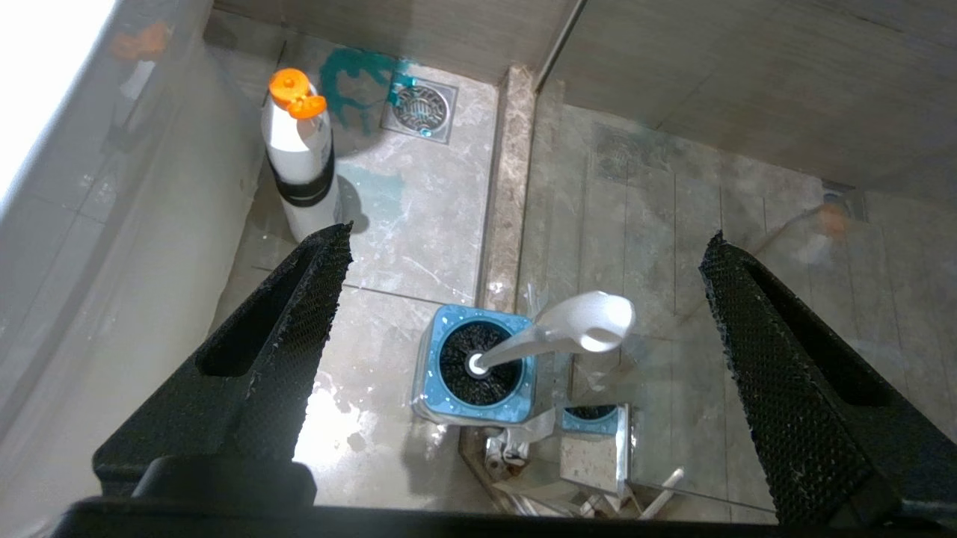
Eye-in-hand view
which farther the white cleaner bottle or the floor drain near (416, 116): floor drain
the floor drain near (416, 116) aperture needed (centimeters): 8.1
